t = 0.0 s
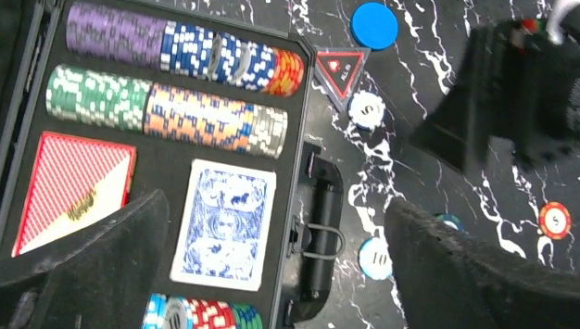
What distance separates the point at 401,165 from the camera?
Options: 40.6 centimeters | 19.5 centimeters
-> 40.6 centimeters
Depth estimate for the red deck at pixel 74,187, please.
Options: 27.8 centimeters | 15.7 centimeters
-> 27.8 centimeters
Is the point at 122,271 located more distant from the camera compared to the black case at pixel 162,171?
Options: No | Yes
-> No
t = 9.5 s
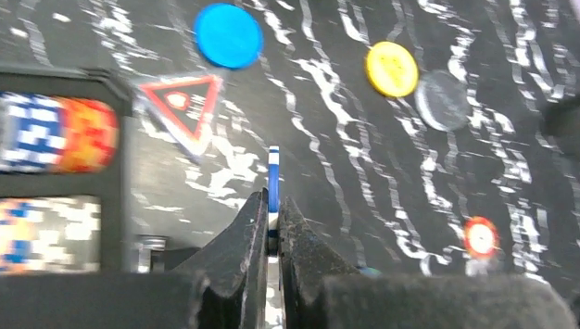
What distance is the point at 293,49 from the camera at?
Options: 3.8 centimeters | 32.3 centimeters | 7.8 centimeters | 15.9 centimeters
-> 32.3 centimeters
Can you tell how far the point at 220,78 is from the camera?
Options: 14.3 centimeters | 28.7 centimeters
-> 28.7 centimeters
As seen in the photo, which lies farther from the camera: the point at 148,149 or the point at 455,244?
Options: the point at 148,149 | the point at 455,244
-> the point at 455,244
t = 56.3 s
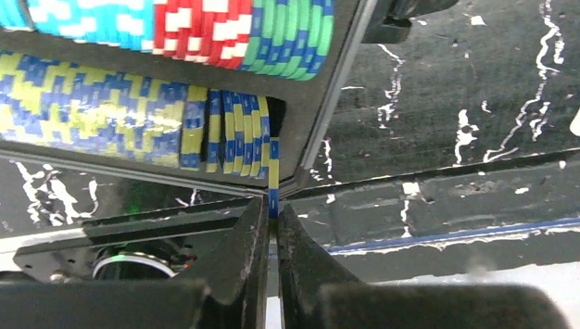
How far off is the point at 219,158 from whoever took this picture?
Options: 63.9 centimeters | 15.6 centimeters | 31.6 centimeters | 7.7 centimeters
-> 15.6 centimeters
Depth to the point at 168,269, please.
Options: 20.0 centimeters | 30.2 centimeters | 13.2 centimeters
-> 30.2 centimeters
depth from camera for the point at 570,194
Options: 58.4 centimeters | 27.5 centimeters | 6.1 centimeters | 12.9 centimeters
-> 27.5 centimeters
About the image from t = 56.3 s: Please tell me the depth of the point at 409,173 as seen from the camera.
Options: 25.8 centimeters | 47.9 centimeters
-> 25.8 centimeters
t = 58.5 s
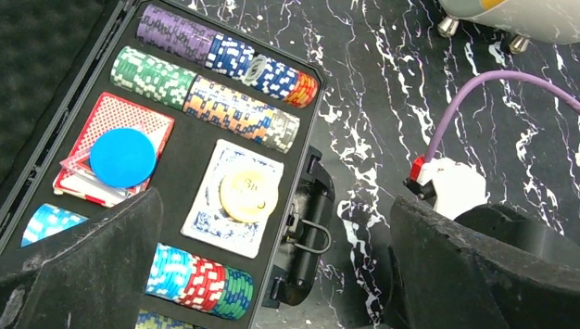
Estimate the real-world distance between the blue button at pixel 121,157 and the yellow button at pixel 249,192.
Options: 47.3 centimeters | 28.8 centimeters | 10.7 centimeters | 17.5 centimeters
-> 10.7 centimeters
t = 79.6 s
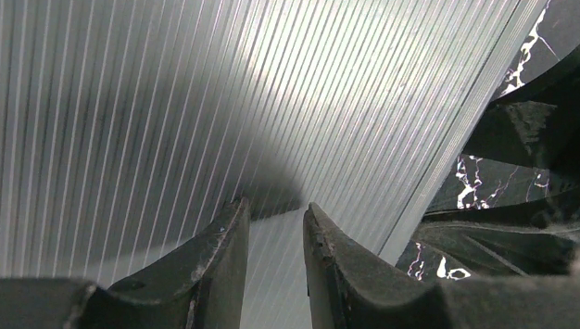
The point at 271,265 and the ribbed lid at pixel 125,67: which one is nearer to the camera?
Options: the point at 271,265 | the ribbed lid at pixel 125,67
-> the ribbed lid at pixel 125,67
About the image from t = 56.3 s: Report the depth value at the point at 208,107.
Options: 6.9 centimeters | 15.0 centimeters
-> 15.0 centimeters
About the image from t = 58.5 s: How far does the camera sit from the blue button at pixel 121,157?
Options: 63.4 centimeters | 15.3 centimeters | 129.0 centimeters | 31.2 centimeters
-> 31.2 centimeters
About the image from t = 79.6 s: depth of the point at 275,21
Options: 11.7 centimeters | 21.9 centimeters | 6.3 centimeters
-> 11.7 centimeters
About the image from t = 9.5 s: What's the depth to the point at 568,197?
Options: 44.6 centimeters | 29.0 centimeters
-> 44.6 centimeters
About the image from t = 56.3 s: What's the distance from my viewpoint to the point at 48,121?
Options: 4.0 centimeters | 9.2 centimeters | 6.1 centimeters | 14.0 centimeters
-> 14.0 centimeters
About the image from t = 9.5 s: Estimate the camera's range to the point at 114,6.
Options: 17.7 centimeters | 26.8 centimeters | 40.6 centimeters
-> 26.8 centimeters
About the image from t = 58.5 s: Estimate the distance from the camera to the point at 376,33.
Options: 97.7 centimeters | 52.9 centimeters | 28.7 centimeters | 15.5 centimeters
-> 52.9 centimeters
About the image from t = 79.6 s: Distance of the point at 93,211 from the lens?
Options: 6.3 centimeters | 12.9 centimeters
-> 12.9 centimeters
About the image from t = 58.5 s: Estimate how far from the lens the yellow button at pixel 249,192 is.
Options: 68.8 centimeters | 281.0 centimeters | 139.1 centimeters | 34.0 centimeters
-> 34.0 centimeters
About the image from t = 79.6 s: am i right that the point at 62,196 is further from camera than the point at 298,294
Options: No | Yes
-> No
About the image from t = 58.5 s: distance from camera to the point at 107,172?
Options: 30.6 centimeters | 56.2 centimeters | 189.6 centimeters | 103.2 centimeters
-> 30.6 centimeters
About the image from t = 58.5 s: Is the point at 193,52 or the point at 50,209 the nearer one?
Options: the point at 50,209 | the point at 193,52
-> the point at 50,209
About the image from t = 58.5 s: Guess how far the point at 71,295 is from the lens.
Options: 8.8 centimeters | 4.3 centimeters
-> 8.8 centimeters
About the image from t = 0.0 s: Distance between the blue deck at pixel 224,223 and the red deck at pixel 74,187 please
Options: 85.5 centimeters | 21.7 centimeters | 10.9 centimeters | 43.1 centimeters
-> 10.9 centimeters
